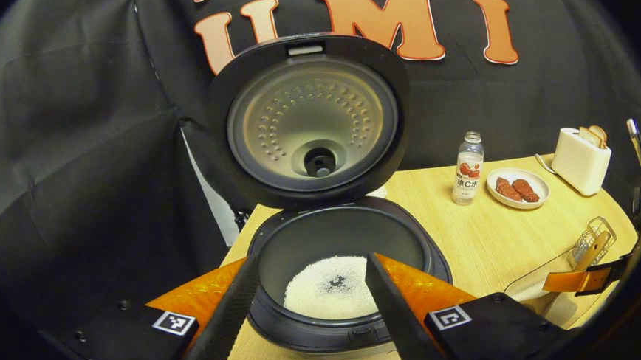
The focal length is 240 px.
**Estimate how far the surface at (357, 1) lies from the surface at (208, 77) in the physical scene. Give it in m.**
0.596 meters

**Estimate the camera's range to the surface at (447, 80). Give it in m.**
0.575 meters

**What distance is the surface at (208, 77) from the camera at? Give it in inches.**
28.4 inches

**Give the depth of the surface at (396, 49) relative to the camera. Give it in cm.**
53.4 centimeters

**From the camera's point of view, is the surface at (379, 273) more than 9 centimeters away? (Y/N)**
Y

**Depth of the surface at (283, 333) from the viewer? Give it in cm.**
17.3 centimeters

